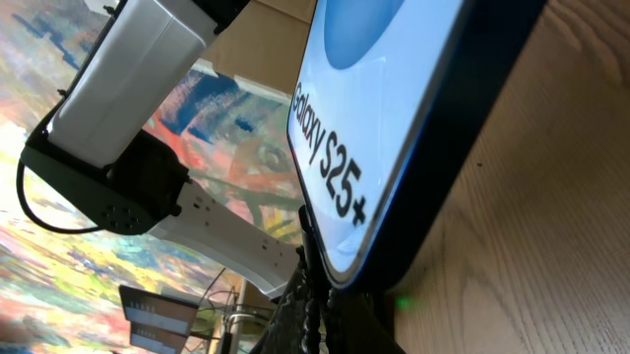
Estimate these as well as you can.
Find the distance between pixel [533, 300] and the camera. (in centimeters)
28.6 centimeters
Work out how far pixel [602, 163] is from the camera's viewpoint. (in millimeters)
267 millimeters
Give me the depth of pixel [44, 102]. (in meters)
1.004 meters
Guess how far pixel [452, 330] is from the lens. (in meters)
0.361 meters
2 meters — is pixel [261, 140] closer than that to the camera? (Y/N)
Y
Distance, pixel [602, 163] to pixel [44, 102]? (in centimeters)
133.7 centimeters
